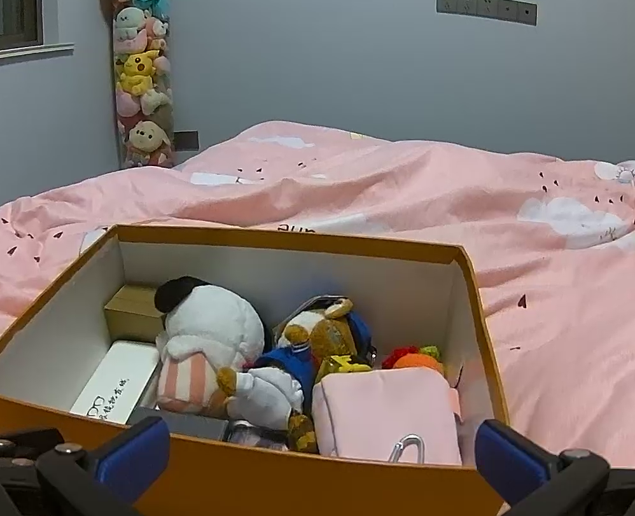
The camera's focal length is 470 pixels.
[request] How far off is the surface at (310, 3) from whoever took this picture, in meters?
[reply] Roughly 1.804 meters
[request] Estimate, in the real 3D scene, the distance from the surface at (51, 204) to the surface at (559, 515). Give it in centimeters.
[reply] Roughly 69.4 centimeters
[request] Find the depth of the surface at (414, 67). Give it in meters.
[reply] Roughly 1.835 meters
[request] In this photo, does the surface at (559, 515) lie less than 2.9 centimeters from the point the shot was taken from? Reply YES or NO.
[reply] NO
